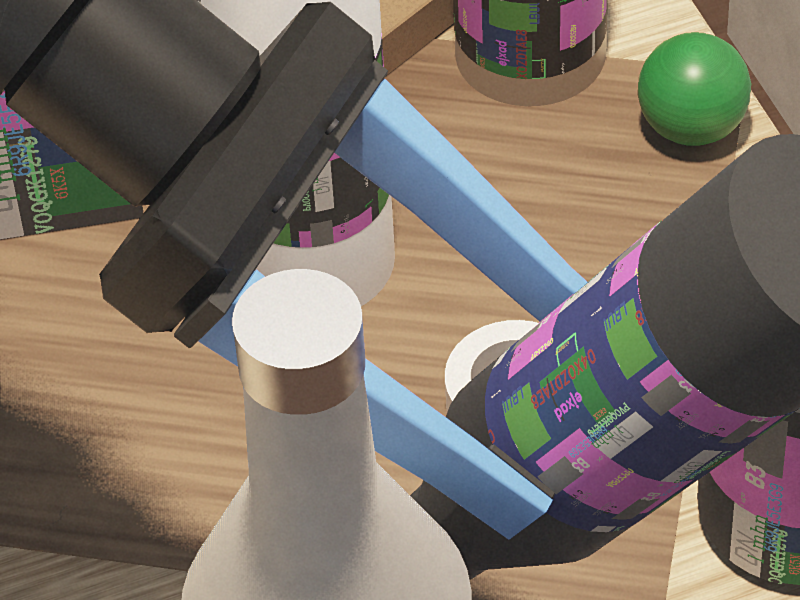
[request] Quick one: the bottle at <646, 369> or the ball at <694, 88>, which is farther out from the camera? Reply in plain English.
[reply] The ball is farther.
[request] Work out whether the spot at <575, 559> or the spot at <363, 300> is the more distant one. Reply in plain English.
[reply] The spot at <363, 300> is more distant.
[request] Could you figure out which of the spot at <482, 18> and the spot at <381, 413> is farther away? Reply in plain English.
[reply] Looks like the spot at <482, 18>.
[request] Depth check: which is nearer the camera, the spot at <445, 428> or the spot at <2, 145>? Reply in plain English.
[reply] That's the spot at <445, 428>.
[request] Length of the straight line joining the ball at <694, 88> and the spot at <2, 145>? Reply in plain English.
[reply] About 25.5 centimeters.
